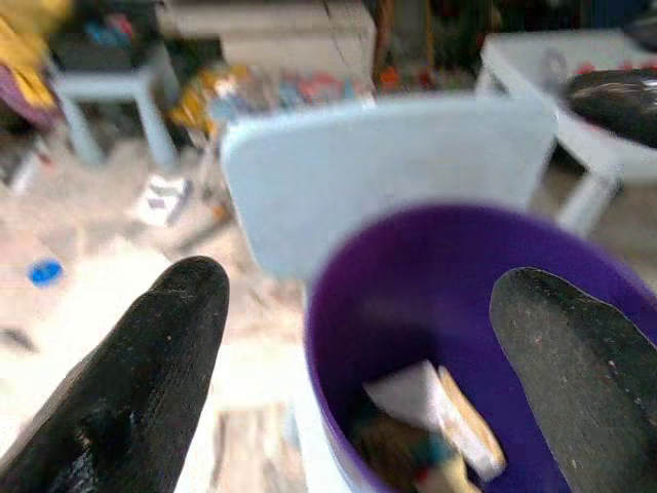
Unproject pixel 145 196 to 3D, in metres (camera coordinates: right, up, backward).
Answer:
(-0.550, 0.160, -1.220)

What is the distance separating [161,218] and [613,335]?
47.87 inches

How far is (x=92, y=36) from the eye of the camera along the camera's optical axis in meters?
1.18

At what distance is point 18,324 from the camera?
0.93 meters

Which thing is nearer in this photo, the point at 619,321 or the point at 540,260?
the point at 619,321

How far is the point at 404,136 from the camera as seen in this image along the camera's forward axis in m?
0.41

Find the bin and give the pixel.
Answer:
(411, 278)

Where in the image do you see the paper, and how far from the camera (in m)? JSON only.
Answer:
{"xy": [406, 395], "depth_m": 0.483}

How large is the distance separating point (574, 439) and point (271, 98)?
130.2 cm

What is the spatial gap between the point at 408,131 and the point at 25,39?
1.11m

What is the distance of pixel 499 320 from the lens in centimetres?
10.1

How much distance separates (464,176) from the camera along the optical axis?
459 millimetres

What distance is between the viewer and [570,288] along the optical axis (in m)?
0.08

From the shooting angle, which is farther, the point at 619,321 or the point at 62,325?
the point at 62,325

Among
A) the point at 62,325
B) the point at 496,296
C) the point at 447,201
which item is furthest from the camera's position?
the point at 62,325

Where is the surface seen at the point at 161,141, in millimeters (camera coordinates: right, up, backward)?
(-516, 332, -1253)

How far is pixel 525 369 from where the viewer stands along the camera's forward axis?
89mm

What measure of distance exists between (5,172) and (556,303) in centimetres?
159.5

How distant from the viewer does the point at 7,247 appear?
107.2 centimetres
